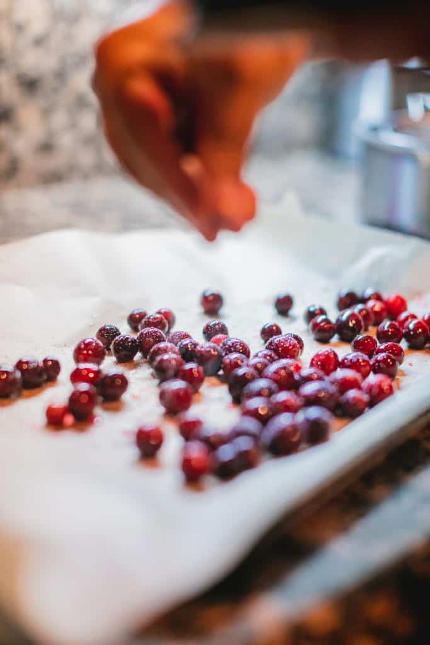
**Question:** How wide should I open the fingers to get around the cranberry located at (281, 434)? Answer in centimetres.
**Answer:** 1.4 cm.

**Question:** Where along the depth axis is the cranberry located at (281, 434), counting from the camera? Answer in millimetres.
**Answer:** 391 mm.

